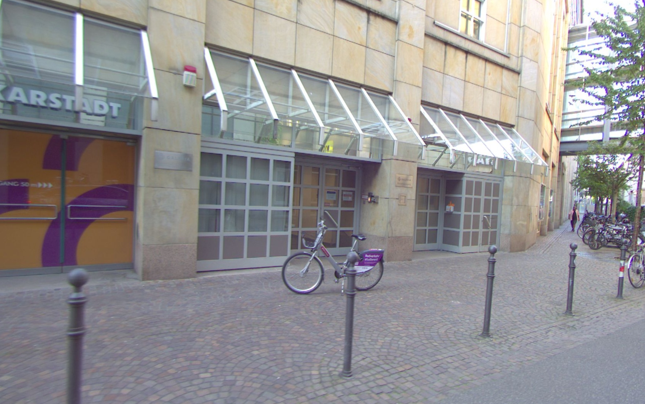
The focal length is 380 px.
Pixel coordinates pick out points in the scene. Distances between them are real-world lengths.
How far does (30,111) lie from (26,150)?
0.89m

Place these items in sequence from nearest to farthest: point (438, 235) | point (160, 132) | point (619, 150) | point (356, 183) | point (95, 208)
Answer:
1. point (160, 132)
2. point (95, 208)
3. point (356, 183)
4. point (438, 235)
5. point (619, 150)

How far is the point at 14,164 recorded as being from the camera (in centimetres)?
613

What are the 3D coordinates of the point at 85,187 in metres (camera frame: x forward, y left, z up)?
(6.64, 4.05, 0.23)

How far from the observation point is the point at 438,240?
1160cm

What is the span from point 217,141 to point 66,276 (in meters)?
3.28

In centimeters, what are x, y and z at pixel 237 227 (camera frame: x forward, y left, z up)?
(752, 167, -48)

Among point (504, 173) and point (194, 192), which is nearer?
point (194, 192)

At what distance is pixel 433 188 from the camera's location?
38.5ft

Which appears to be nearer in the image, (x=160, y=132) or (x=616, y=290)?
(x=160, y=132)

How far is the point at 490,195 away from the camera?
1186cm

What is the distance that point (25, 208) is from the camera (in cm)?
622

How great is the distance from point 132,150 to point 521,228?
11.5m

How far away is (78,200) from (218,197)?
89.5 inches

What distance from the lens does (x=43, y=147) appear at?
6.30 metres

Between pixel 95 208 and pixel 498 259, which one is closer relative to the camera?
pixel 95 208

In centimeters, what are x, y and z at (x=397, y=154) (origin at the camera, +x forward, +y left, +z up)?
(905, -182, 111)

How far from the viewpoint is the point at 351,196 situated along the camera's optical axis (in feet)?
32.1

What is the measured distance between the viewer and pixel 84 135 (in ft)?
21.5

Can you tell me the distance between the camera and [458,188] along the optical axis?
11.0 meters

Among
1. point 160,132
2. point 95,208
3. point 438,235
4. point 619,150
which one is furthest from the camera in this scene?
point 619,150

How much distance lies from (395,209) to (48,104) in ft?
22.6

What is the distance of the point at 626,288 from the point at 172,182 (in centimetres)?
879
